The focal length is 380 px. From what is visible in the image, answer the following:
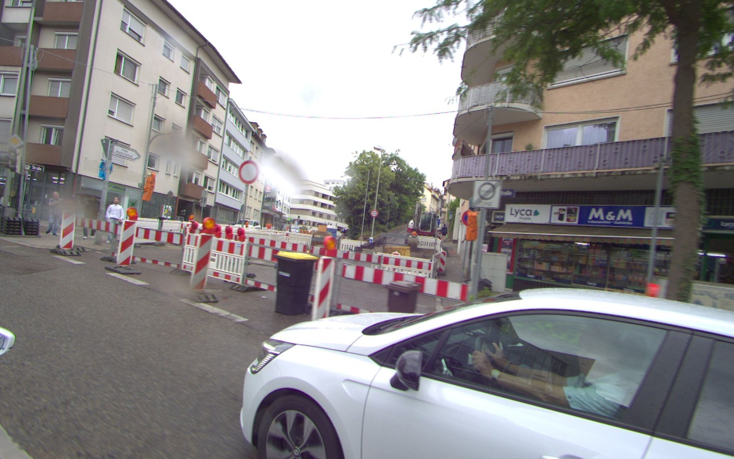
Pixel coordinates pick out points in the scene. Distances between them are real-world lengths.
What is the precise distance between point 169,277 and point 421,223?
25.7 meters

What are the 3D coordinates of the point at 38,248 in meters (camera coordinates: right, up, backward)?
(-9.69, -0.26, -11.08)

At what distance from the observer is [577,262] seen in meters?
13.3

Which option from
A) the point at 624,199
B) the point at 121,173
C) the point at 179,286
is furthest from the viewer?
the point at 121,173

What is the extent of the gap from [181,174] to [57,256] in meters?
25.2

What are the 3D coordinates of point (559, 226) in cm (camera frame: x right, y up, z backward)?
(695, 48, -1377)

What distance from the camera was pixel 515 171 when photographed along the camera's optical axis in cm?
1382

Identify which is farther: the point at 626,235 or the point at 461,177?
the point at 461,177

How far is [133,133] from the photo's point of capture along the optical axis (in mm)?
27749

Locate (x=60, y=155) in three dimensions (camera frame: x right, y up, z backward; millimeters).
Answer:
(-18723, 4906, -22950)

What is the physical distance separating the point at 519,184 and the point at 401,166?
41.7m

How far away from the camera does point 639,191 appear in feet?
39.8

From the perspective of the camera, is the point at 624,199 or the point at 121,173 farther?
the point at 121,173

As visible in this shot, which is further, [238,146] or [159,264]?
[238,146]

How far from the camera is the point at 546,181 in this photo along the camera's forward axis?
1300 centimetres

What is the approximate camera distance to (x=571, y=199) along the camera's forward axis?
44.5 ft

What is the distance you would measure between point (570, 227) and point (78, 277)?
47.3 ft

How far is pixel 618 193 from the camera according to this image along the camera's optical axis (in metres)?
12.6

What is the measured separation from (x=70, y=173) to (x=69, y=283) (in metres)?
21.8

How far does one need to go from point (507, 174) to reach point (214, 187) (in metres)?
33.9

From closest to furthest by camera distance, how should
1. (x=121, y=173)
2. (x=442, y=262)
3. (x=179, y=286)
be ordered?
(x=179, y=286) → (x=442, y=262) → (x=121, y=173)

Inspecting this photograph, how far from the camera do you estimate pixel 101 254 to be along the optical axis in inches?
457

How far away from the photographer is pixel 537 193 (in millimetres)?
14506
